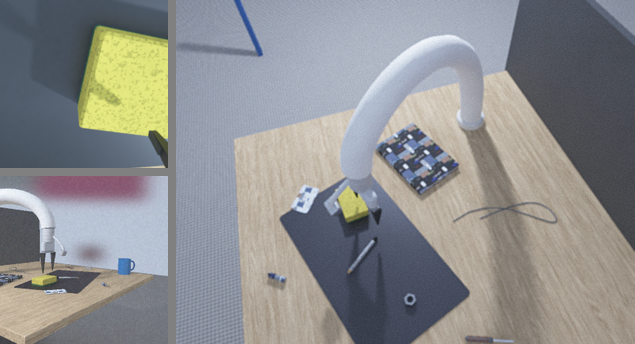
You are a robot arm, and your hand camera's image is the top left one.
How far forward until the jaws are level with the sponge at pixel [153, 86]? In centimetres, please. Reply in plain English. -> Looking down the gripper's axis, the fingertips are behind the sponge at pixel [153, 86] by 1.5 centimetres.
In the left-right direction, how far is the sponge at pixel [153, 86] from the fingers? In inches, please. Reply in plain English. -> Taken left-right from the claw, the sponge at pixel [153, 86] is located 2.2 inches to the right.
